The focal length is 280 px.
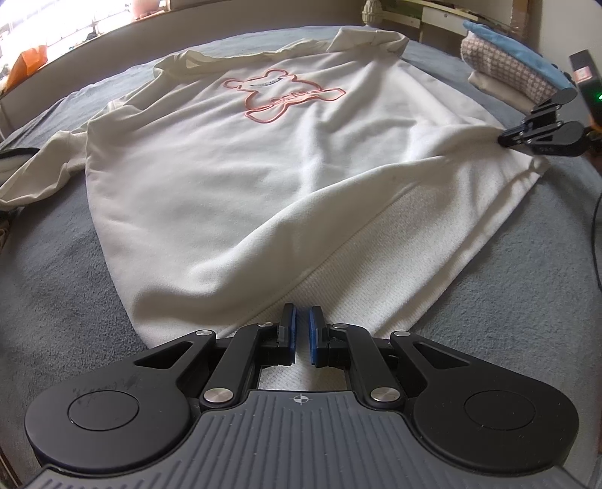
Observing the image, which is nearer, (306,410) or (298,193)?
(306,410)

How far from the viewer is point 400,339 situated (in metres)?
0.087

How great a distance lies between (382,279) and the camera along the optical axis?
0.538 ft

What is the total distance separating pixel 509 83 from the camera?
35.5 centimetres

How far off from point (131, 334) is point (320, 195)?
0.145m

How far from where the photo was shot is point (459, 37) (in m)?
0.877

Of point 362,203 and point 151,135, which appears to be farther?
point 151,135

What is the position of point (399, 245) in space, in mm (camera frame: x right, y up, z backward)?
(64, 1, -178)

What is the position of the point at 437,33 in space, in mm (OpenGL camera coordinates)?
(662, 1050, -961)

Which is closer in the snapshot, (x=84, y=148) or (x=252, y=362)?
(x=252, y=362)

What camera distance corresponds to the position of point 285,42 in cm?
53.0

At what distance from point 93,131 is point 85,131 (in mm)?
130

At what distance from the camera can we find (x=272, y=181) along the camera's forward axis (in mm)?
210

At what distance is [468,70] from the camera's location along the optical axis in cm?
51.6

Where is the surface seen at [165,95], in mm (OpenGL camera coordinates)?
(-190, 209, -313)

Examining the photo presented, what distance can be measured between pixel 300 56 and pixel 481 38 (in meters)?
0.356

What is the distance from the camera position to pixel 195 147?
24.1 cm

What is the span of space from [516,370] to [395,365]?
4.89 inches

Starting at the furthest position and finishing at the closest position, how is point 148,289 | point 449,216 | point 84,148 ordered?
point 84,148, point 449,216, point 148,289

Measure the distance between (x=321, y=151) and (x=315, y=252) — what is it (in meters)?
0.110

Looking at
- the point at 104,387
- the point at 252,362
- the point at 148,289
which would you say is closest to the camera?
the point at 104,387

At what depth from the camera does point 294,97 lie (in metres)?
0.310

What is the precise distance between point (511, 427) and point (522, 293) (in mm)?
172
